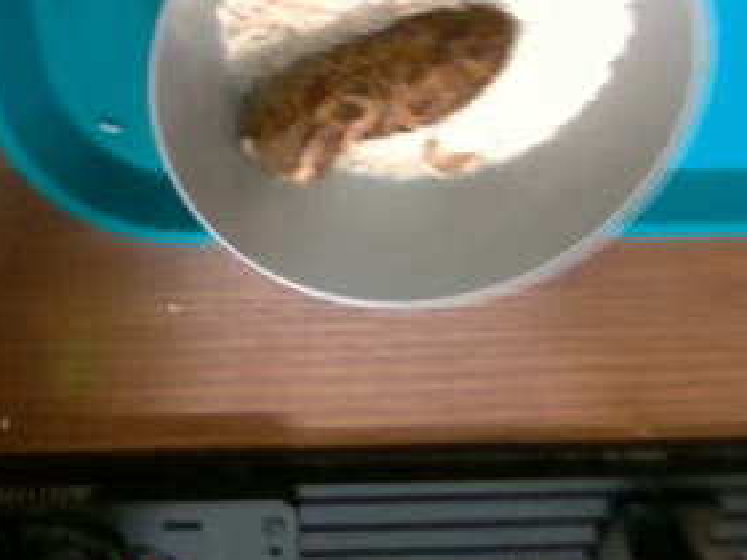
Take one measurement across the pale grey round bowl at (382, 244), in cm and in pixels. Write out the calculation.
Real span: about 11.8 cm
Opposite edges: (150, 60), (713, 60)
Span in the image = 713 - 150 = 563 px
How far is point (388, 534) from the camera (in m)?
0.36
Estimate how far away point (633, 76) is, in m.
0.21
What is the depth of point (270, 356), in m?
0.31
